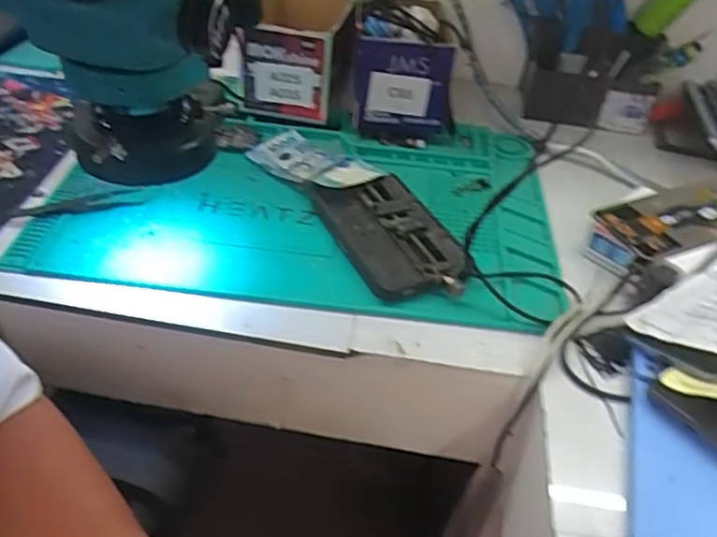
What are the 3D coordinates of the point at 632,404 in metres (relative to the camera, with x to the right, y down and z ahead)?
(0.188, 0.093, 0.433)

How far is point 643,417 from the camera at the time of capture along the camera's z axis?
424 mm

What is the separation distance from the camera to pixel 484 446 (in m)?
0.505

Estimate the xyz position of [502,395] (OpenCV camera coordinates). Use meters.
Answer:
(0.105, 0.093, 0.463)

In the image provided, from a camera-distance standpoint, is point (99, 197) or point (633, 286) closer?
point (633, 286)

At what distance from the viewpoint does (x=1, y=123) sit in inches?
26.16

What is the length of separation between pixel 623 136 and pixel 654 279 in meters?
0.291

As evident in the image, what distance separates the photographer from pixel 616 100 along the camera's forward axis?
0.709 m

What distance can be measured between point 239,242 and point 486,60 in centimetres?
46.2

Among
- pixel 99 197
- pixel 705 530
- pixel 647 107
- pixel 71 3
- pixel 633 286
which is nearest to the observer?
pixel 71 3

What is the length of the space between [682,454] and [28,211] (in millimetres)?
534

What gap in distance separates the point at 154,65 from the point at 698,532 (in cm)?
41.4

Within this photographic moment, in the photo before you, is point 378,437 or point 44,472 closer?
point 44,472

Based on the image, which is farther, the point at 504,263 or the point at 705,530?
the point at 504,263

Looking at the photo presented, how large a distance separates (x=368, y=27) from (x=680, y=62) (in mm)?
333

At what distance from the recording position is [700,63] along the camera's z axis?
743mm

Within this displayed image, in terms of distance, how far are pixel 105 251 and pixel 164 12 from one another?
0.243 meters

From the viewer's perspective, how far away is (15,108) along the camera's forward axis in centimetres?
68.7

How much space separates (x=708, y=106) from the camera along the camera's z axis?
0.773m

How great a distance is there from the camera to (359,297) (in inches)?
19.28

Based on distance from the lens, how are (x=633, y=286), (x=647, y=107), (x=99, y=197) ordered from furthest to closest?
(x=647, y=107), (x=99, y=197), (x=633, y=286)

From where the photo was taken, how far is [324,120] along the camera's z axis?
26.40 inches

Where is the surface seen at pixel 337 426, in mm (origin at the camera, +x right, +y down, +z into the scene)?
(-17, 129, 519)
